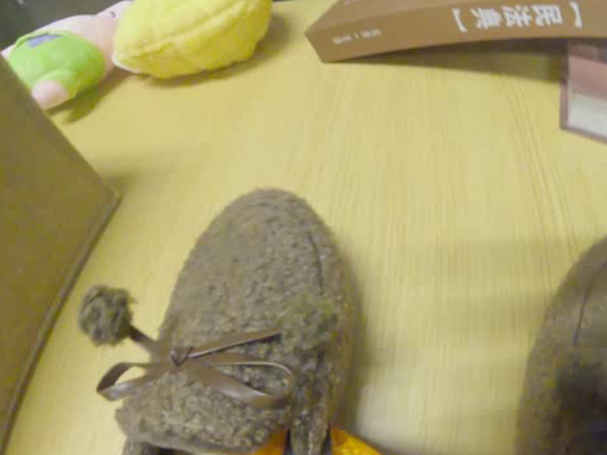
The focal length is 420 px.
Tell me the distance from the viewpoint to the surface at (395,429).
Answer: About 17.1 centimeters from the camera.
How far away from the viewer does the surface at (156,58) sit?
Answer: About 34.8 centimeters from the camera.
Can you tell how far the surface at (414,357) is from the camera?
Answer: About 19.1 centimeters.
